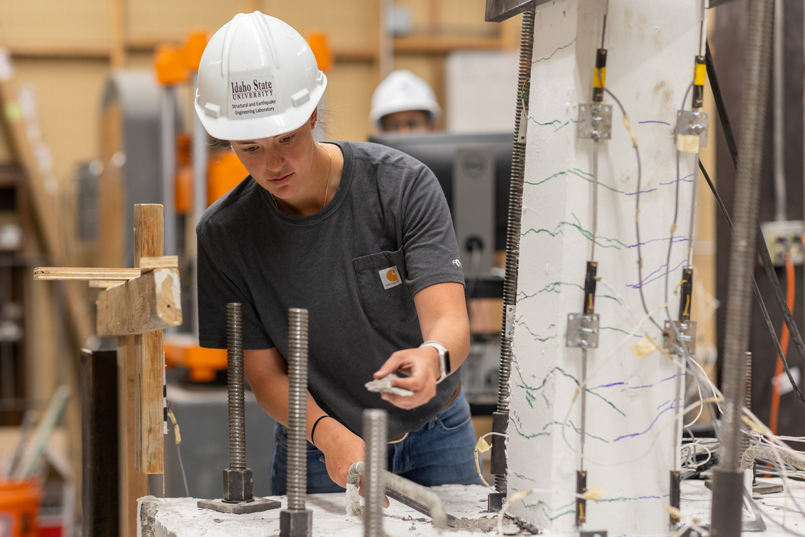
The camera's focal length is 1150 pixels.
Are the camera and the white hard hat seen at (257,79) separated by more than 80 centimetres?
Yes.

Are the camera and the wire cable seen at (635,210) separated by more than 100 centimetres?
Yes.

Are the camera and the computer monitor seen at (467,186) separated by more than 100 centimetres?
Yes.

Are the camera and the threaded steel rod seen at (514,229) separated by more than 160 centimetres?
Yes.

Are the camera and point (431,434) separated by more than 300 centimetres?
No.

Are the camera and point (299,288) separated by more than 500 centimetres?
No.

